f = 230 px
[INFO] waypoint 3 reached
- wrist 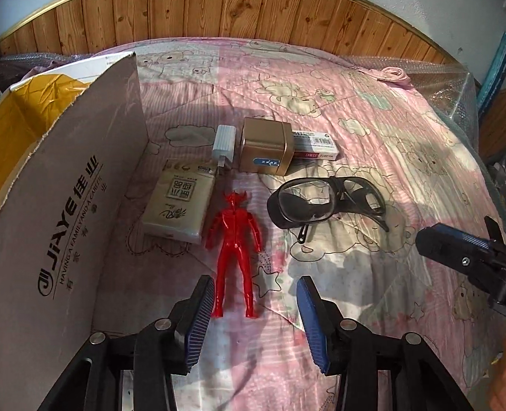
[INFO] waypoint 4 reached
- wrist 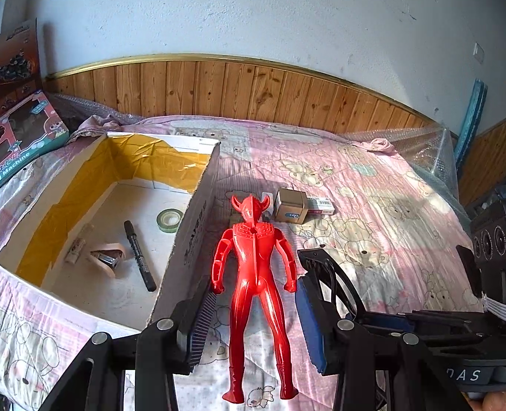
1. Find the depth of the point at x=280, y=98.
The depth is 696 millimeters.
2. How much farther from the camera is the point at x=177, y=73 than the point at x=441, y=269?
My estimate is 228 millimeters.
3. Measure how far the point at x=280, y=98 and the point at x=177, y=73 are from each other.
Somewhere around 345 millimeters.
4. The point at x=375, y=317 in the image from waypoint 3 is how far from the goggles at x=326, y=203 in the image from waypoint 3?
Roughly 133 millimeters.
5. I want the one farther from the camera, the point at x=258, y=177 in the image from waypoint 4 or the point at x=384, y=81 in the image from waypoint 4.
The farther one is the point at x=384, y=81 in the image from waypoint 4.
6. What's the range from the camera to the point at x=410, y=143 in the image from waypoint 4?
I'd say 803 millimeters.
